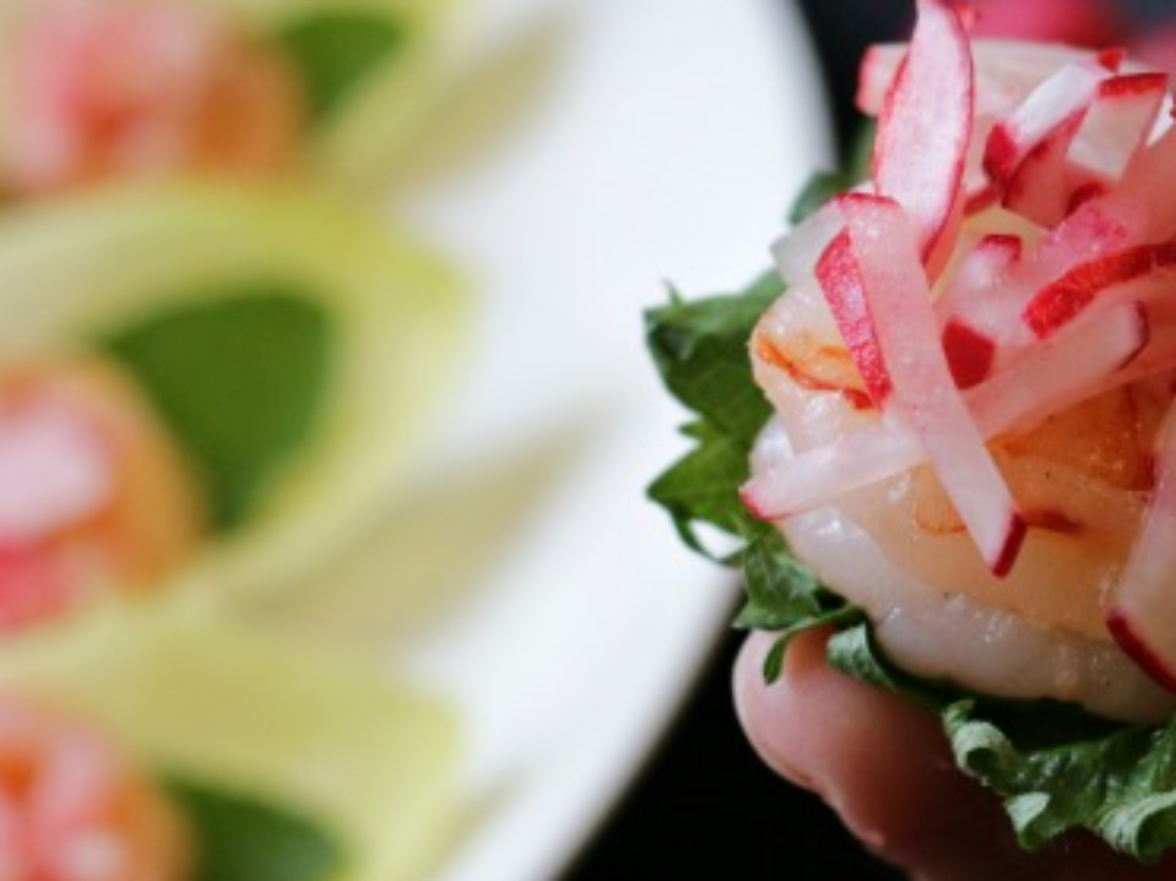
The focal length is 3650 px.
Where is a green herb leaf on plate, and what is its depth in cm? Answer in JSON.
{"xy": [232, 385], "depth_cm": 39.0}
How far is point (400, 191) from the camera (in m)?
0.417
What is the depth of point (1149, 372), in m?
0.190
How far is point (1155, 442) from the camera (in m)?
0.191
